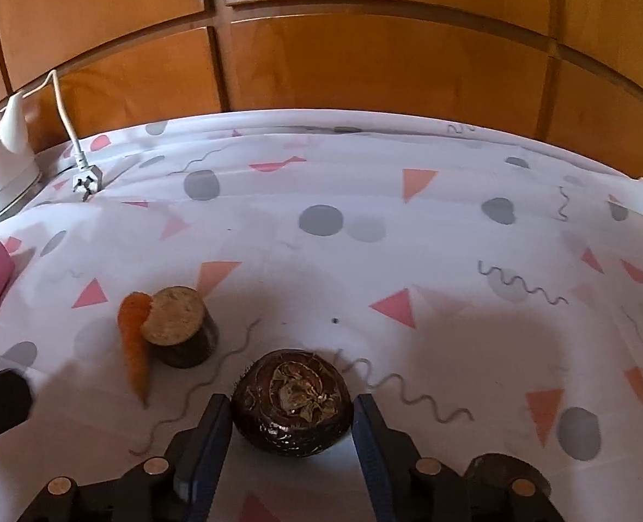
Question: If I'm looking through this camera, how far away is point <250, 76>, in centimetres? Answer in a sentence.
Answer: From the lens, point <250, 76> is about 34.0 cm away.

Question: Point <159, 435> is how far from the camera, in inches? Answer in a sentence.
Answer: Measured from the camera, point <159, 435> is 4.4 in away.

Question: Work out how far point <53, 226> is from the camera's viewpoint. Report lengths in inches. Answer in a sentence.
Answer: The distance from the camera to point <53, 226> is 8.8 in.

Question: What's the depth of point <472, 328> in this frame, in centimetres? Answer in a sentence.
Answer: Point <472, 328> is at a depth of 16.0 cm.

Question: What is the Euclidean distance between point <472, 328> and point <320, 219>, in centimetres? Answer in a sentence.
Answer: Measured point to point, point <472, 328> and point <320, 219> are 12.1 cm apart.

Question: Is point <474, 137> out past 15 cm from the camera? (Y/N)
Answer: Y

